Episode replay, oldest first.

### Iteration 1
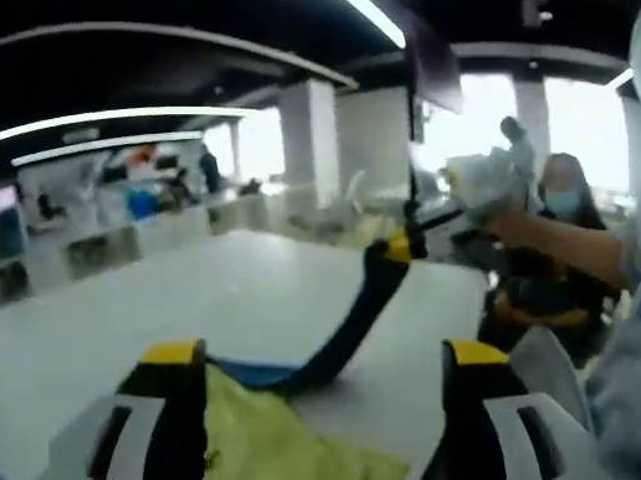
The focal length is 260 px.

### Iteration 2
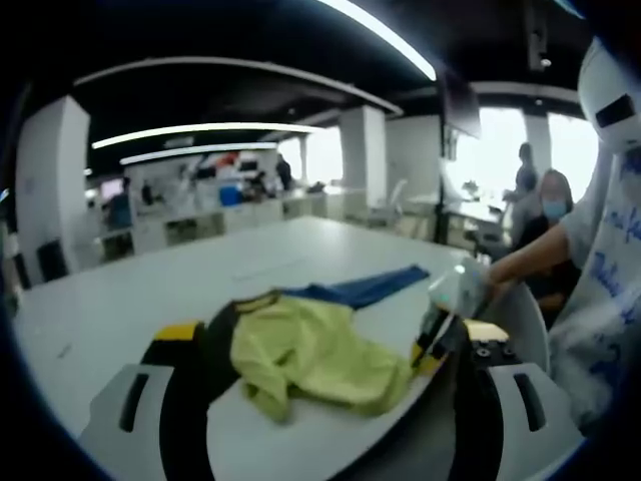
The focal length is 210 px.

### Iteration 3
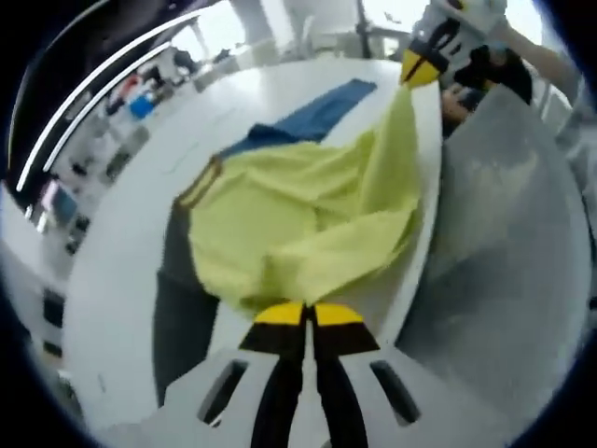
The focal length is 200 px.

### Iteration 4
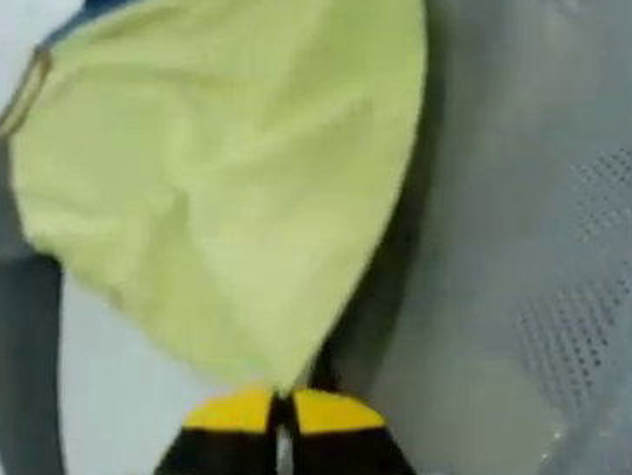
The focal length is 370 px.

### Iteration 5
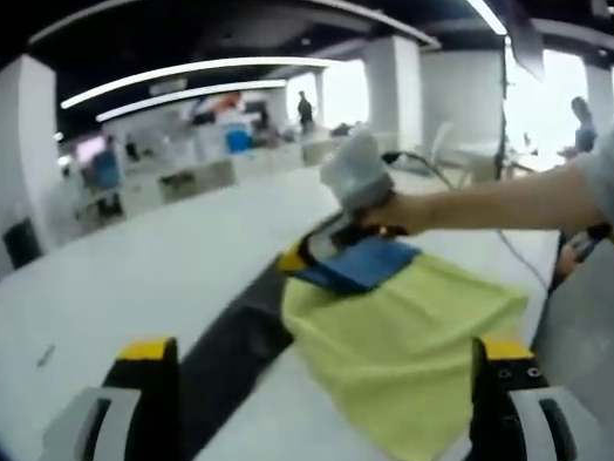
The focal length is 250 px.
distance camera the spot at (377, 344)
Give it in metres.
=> 0.29
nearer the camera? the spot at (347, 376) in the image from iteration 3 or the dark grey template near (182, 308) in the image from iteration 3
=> spot at (347, 376) in the image from iteration 3
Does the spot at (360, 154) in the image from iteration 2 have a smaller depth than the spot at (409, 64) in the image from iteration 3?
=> No
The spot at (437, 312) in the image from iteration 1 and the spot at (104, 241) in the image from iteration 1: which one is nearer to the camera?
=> spot at (437, 312) in the image from iteration 1
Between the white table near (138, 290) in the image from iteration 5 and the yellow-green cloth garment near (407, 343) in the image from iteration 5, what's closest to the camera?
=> yellow-green cloth garment
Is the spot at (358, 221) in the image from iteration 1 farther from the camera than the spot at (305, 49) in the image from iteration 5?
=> No
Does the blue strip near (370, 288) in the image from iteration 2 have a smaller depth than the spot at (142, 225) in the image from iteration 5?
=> Yes
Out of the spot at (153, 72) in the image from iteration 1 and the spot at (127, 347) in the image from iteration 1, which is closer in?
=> spot at (127, 347) in the image from iteration 1
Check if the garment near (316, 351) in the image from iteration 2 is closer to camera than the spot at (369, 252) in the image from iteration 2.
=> Yes
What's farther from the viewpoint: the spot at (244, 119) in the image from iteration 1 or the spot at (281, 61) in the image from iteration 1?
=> spot at (244, 119) in the image from iteration 1
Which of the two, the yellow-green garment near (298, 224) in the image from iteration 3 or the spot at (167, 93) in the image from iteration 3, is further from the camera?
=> spot at (167, 93) in the image from iteration 3
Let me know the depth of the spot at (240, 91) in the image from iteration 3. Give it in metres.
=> 0.62
